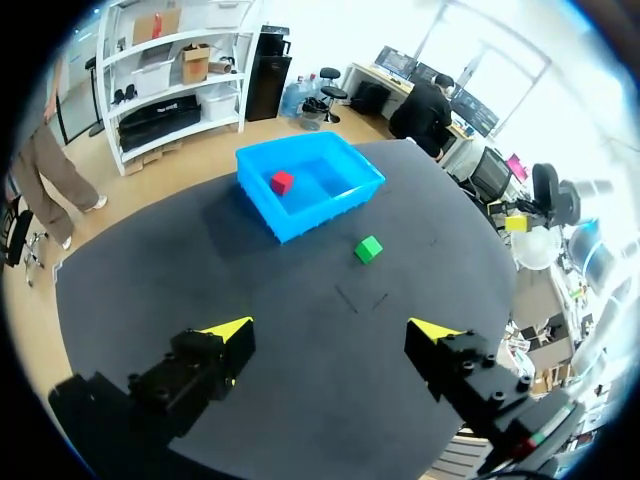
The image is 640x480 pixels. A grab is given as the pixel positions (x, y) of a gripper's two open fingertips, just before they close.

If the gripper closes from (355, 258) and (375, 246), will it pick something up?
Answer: Yes

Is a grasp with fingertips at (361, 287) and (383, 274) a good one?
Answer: No

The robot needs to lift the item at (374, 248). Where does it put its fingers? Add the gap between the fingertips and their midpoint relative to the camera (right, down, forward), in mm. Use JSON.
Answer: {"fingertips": [[360, 232], [369, 275]], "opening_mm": 84, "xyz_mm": [60, 14, 353]}

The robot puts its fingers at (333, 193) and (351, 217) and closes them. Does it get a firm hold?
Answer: Yes

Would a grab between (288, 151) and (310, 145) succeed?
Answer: No

